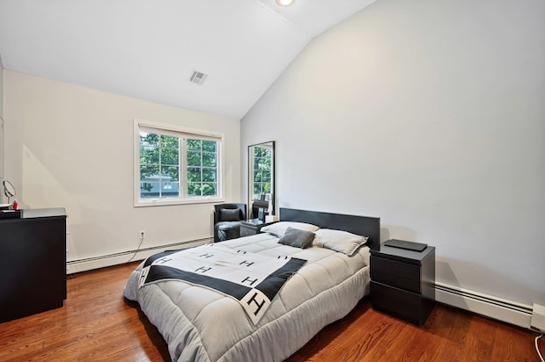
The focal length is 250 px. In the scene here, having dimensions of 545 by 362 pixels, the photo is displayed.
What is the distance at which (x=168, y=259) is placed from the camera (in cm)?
227

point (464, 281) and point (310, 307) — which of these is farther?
point (464, 281)

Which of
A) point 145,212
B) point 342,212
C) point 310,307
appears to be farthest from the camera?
point 145,212

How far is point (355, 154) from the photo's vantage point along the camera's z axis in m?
3.08

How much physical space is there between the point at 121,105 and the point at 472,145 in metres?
4.28

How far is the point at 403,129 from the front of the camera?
2.66m

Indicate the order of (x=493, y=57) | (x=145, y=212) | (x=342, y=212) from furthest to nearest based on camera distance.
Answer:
(x=145, y=212) → (x=342, y=212) → (x=493, y=57)

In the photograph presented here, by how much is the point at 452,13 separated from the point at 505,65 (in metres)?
0.71

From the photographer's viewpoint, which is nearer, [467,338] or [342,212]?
[467,338]

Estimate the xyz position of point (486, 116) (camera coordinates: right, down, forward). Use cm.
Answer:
(188, -57, 217)

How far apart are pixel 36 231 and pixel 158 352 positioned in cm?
163

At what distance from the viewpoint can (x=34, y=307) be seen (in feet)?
7.47

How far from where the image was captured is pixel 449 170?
2369mm

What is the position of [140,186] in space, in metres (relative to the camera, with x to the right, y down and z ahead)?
(-2.03, 0.09, 3.85)

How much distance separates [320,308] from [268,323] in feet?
1.70

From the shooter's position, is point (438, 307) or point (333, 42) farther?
point (333, 42)

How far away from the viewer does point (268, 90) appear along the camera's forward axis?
4.30 meters

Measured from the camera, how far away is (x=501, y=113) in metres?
2.10

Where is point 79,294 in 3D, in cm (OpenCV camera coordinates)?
(-205, 121, 267)

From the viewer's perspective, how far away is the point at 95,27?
268 cm

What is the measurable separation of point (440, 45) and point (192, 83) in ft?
10.3

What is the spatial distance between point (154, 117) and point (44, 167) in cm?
152

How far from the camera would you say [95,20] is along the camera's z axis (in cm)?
261
